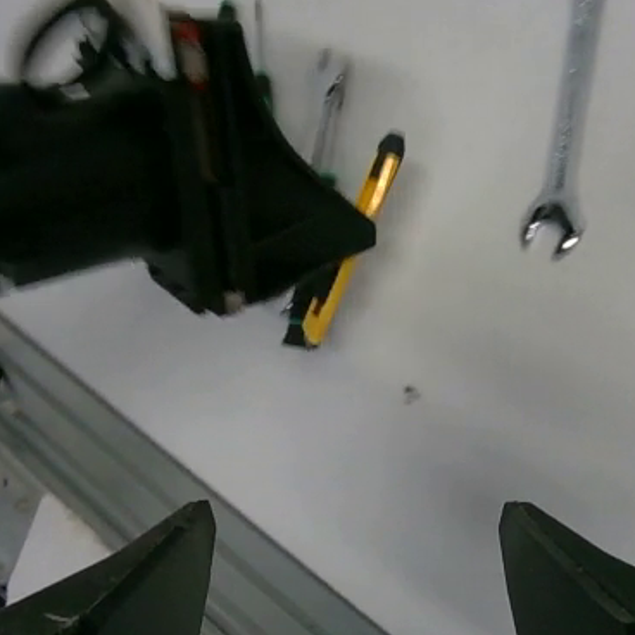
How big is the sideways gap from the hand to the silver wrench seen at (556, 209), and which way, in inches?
Roughly 3.7 inches to the right.

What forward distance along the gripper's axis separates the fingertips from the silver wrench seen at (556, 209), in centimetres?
19.8 centimetres.

